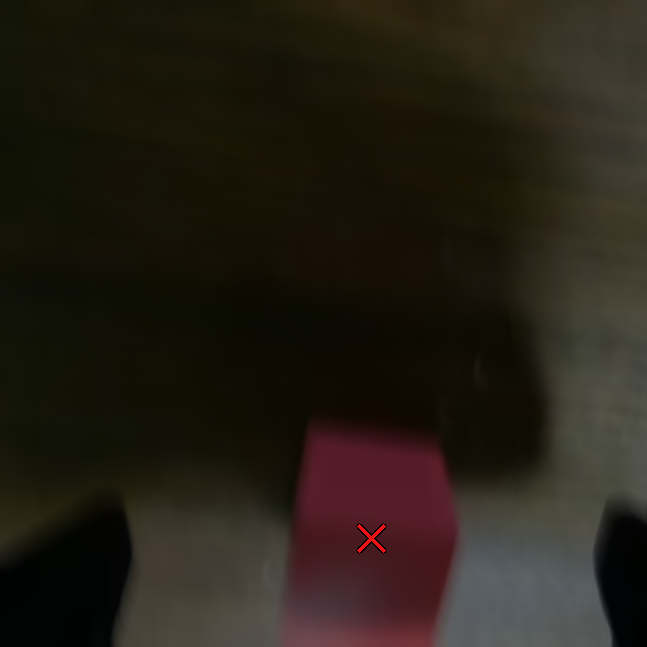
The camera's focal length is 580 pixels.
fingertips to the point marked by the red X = 0.3 inches
